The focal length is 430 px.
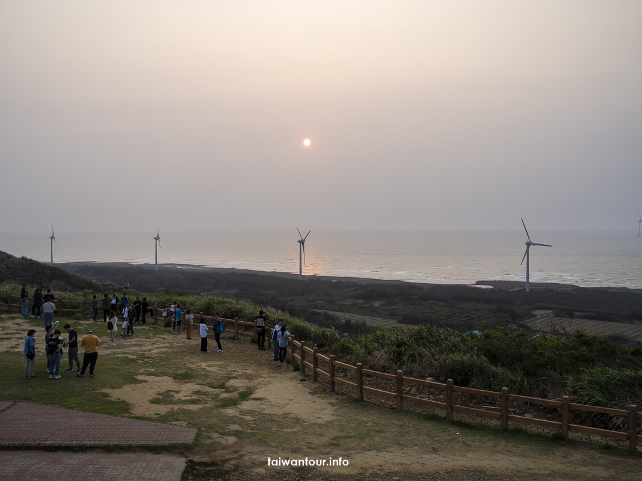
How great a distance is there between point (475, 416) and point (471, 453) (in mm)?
3049

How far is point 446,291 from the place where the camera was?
61.5 metres

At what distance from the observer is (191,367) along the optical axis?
51.0ft

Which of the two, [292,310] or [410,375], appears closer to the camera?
[410,375]

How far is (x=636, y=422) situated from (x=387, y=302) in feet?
153

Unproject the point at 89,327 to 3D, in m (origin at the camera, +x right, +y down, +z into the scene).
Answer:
(-11.43, 4.31, 20.87)

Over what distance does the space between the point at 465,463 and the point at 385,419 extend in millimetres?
2870

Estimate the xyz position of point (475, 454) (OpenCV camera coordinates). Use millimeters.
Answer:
(3224, 4494, 9073)

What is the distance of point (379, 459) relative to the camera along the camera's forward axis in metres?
8.64

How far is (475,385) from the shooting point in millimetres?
13430

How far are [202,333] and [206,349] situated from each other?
999 mm

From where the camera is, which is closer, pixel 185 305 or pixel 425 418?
pixel 425 418

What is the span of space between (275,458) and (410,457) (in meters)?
2.76

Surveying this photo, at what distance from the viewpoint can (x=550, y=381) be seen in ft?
42.8

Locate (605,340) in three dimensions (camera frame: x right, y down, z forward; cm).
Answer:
(1002, 355, 1545)

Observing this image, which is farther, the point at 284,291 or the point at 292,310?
the point at 284,291

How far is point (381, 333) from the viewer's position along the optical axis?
18.5 m

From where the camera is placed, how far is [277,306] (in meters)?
44.1

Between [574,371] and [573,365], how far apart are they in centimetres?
46

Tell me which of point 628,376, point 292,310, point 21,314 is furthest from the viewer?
point 292,310

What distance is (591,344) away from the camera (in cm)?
1534

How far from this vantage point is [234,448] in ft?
28.4

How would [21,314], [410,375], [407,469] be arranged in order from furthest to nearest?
[21,314]
[410,375]
[407,469]
